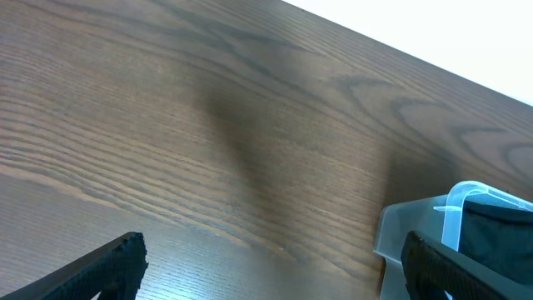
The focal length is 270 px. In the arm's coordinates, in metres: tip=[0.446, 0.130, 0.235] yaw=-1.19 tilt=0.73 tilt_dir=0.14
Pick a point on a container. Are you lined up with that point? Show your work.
Container: at (430, 216)
Going straight down, the gripper lands at: (224, 225)
Offset right in the image ≈ 0.194 m
Offset up in the image ≈ 0.013 m
Image right, in the arm's axes = (cos(yaw), sin(yaw)) = (cos(-1.19), sin(-1.19)) = (0.372, -0.928)
Image up, in the arm's axes = (-sin(yaw), cos(yaw)) = (0.928, 0.372)
Move = offset right · image right + offset up · image up = 0.194 · (0.372, -0.928) + 0.013 · (0.928, 0.372) = (0.084, -0.175) m
Goal = tip + move = (0.446, 0.130) + (0.084, -0.175) = (0.530, -0.045) m
Distance to move = √(0.084² + (-0.175)²) = 0.194 m
Lined up (within 0.02 m)? 0.194 ≥ 0.02, so no
